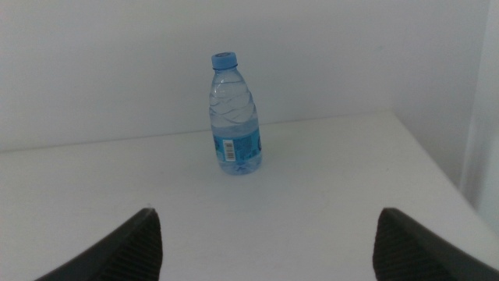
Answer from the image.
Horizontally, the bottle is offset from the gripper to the left.
